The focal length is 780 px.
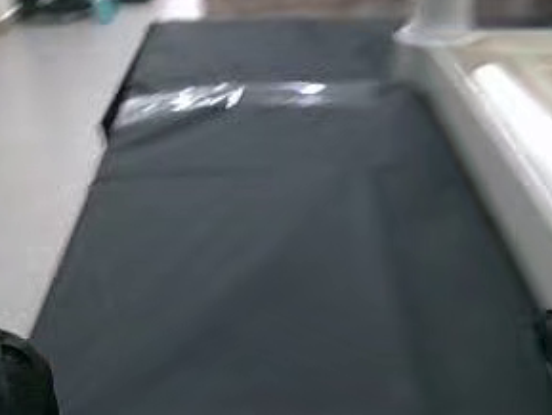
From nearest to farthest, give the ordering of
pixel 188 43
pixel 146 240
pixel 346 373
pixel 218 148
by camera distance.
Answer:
1. pixel 346 373
2. pixel 146 240
3. pixel 218 148
4. pixel 188 43

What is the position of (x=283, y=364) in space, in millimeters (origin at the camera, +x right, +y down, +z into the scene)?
(3, 58, 286)

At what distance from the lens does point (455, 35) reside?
0.542 metres

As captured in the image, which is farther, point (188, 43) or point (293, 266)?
point (188, 43)

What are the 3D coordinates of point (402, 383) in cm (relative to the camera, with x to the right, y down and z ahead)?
(4.5, 6.3, 27.6)

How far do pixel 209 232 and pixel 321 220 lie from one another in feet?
0.179

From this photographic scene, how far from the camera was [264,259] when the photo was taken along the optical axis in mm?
350

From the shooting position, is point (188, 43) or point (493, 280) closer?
point (493, 280)

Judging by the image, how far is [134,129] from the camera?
19.03 inches

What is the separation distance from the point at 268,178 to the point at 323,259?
8.4 cm

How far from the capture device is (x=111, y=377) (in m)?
0.278

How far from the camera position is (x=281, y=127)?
1.572 feet

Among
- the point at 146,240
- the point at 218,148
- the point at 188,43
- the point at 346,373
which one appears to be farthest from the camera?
the point at 188,43

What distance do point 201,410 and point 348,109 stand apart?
280mm

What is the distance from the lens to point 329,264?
34.4cm

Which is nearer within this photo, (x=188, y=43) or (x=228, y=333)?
(x=228, y=333)

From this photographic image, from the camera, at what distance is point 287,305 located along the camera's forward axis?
12.54 inches

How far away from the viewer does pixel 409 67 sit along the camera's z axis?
0.530 m

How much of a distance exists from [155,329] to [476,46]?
33.4 cm

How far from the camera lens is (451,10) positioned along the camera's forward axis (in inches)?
21.11

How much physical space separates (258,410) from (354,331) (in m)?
0.057

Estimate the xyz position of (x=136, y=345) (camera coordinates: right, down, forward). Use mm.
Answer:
(-53, 53, 295)

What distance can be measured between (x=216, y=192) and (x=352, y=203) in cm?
7.0
